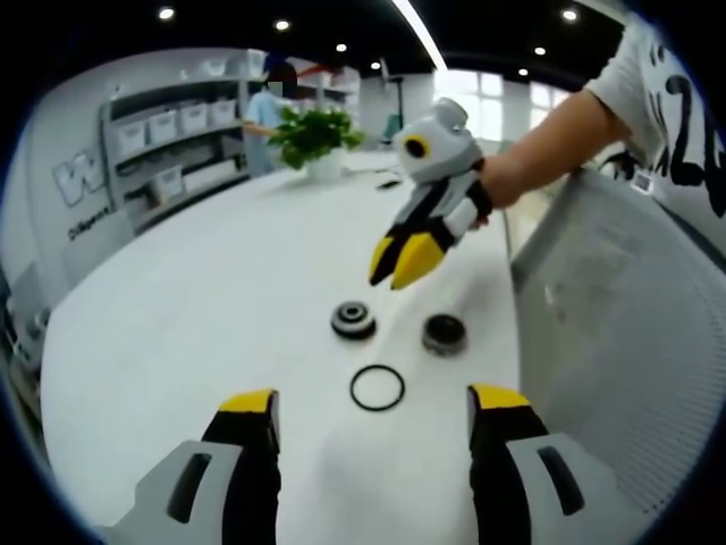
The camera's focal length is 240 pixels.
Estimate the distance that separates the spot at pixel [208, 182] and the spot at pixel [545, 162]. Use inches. about 106.1 inches
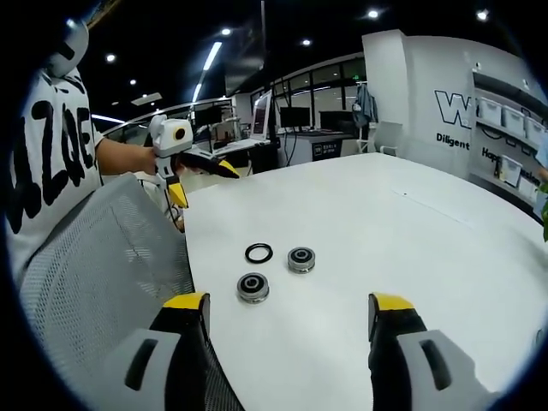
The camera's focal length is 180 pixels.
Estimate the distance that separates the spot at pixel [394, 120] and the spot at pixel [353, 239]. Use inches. about 98.6 inches
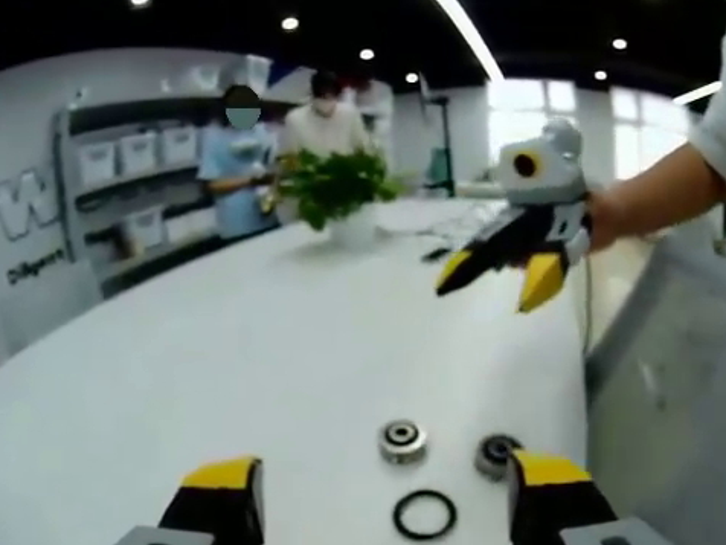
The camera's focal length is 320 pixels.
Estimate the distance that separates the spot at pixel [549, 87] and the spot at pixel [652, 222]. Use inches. about 205.2 inches
